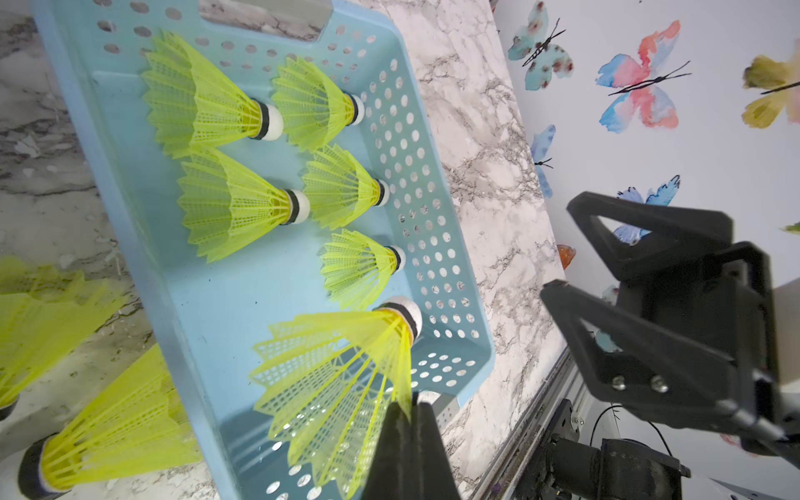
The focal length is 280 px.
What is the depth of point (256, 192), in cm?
17.8
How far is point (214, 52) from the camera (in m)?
0.186
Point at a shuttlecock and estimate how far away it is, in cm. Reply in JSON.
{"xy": [203, 111], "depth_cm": 16.5}
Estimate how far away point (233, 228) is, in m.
0.166
